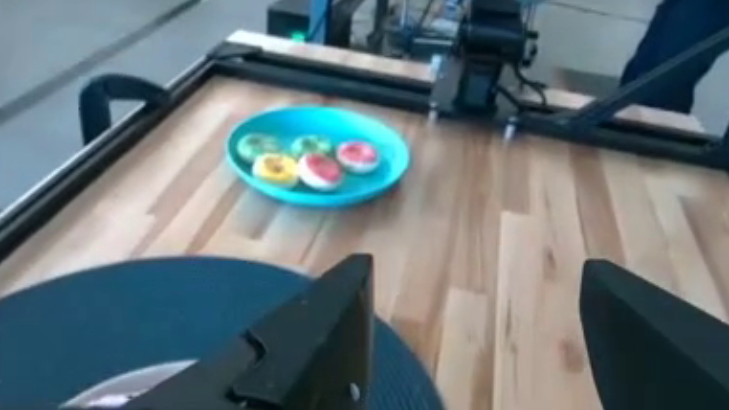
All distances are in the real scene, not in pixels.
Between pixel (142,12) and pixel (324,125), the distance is 3.251 metres.
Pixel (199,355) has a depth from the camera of 0.479 metres.
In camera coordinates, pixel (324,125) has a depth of 0.791 metres.
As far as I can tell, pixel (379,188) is 0.661 metres from the camera.
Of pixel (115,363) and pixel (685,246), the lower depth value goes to pixel (115,363).
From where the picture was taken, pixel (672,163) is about 0.830 metres away.
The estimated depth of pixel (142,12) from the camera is 3.642 metres.
